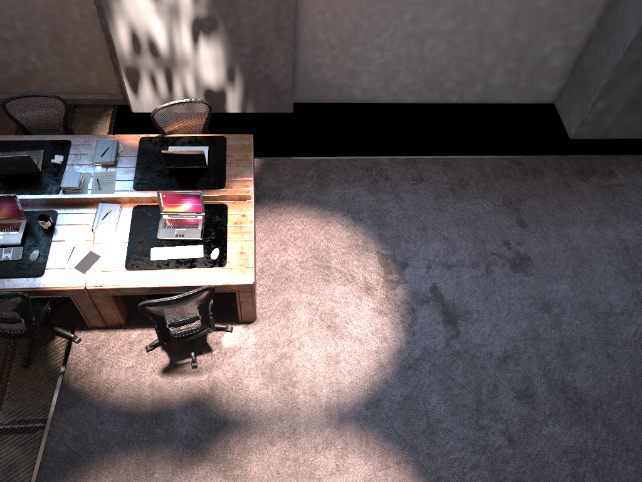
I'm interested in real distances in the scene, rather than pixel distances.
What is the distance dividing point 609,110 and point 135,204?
5.51 metres

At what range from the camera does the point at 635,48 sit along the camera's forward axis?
591 cm

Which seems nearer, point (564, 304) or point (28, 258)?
point (28, 258)

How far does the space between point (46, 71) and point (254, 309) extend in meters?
3.84

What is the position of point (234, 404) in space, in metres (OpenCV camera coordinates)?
(-0.75, 1.42, 4.82)

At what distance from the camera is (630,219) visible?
20.7 ft

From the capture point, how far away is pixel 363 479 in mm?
4560

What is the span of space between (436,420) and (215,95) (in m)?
4.24

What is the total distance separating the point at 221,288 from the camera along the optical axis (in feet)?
15.5

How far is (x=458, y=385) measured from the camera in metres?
5.06

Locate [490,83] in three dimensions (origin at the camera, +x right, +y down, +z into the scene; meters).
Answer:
(2.14, -1.98, 7.01)

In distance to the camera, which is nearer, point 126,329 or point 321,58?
point 126,329

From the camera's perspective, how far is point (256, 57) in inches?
237

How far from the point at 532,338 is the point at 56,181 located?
474 centimetres

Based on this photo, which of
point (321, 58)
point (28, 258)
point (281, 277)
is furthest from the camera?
point (321, 58)

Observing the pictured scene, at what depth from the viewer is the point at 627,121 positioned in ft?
22.4

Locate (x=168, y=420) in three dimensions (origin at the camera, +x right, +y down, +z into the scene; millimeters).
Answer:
(-1293, 1516, 4709)

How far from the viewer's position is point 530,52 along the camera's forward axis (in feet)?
21.8

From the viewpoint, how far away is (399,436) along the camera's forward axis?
476 centimetres

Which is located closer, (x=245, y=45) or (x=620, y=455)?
(x=620, y=455)

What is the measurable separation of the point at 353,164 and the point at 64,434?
400cm

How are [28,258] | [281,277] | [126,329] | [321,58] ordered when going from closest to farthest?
[28,258] → [126,329] → [281,277] → [321,58]

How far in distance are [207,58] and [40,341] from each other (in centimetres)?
330
